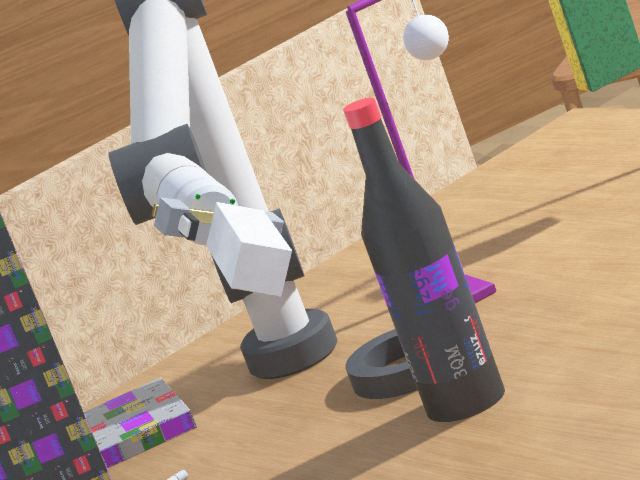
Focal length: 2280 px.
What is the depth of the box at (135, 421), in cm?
230.5
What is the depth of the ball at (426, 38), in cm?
233.2
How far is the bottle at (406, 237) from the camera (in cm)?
208.3
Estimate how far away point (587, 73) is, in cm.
240.8
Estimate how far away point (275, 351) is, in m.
2.31
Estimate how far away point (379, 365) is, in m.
2.25
